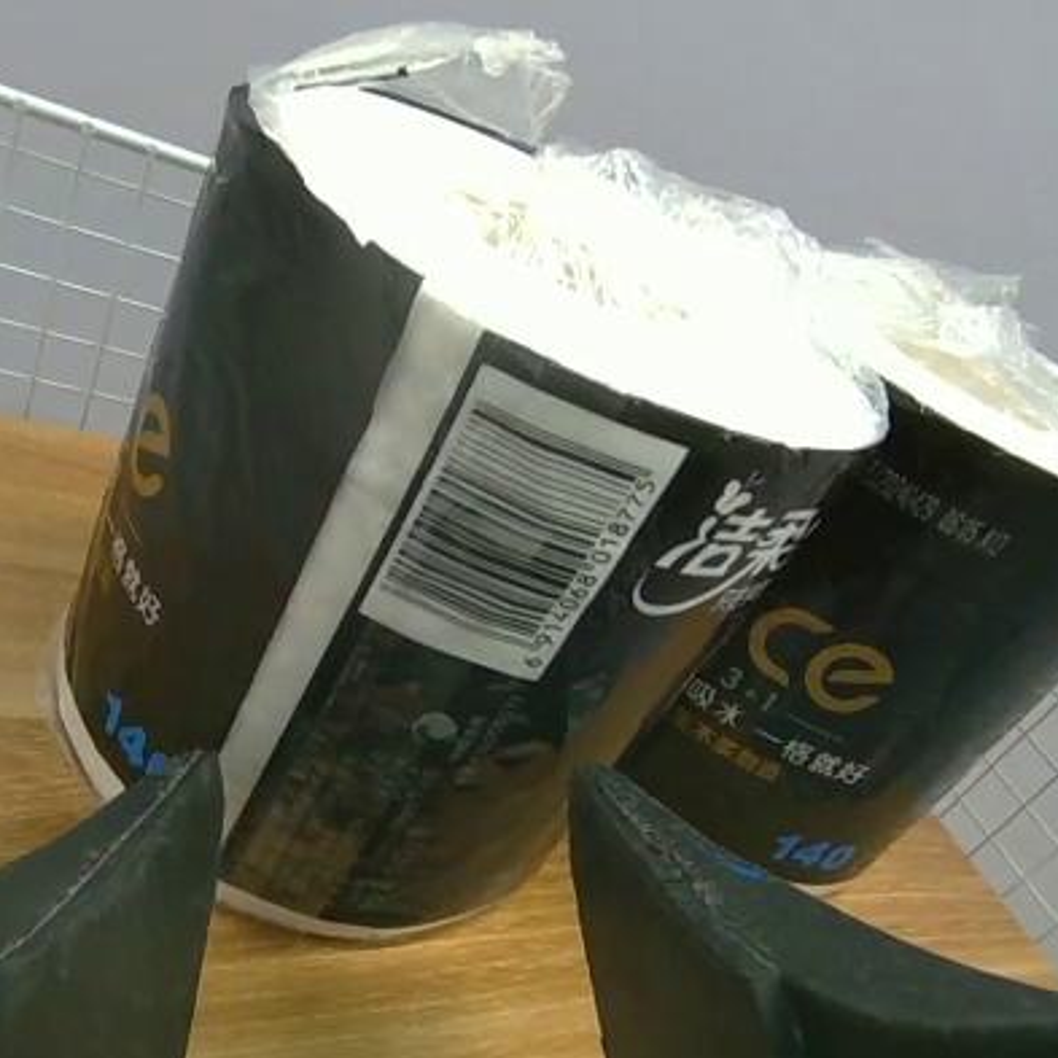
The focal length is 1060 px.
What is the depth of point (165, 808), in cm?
12.1
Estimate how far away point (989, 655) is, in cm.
18.3
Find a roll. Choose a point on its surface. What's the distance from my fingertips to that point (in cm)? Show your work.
Where the fingertips would meet: at (391, 784), depth ≈ 14.9 cm
Roll: at (467, 456), depth ≈ 11.8 cm
Ahead = object depth - fingertip depth = 11.8 - 14.9 = -3.1 cm
Right of the fingertips ≈ 0.9 cm
Down from the fingertips ≈ -4.0 cm
Distance = sqrt(ahead^2 + right^2 + down^2) = sqrt((-3.1)^2 + 0.9^2 + (-4.0)^2) = 5.1 cm
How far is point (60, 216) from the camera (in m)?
0.224
